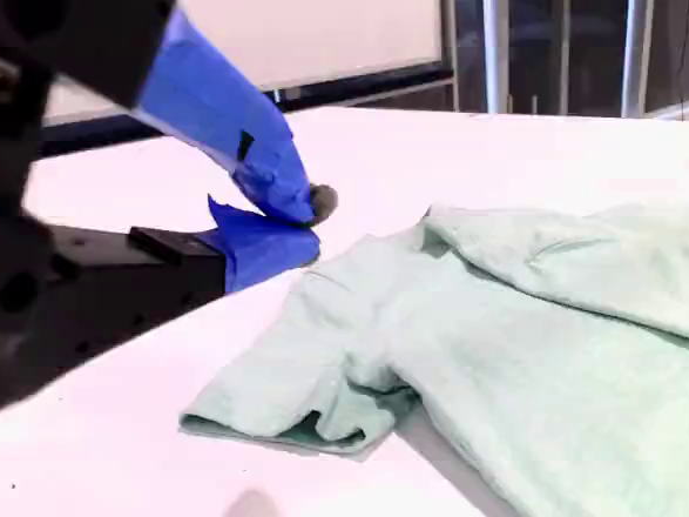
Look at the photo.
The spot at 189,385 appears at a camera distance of 0.16 meters.
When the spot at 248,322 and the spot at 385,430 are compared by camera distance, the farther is the spot at 248,322.
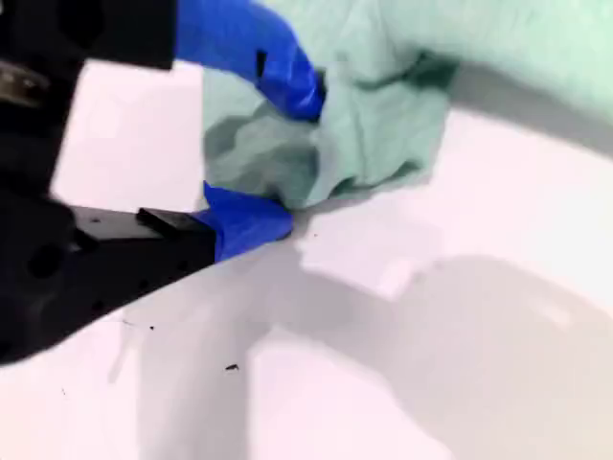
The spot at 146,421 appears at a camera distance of 0.17 meters.
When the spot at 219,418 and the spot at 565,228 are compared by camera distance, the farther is the spot at 219,418.
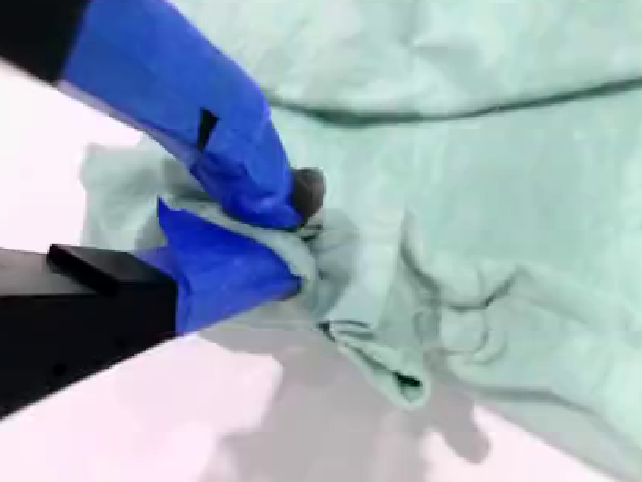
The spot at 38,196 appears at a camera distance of 0.27 meters.
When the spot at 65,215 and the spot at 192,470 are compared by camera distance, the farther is the spot at 65,215.
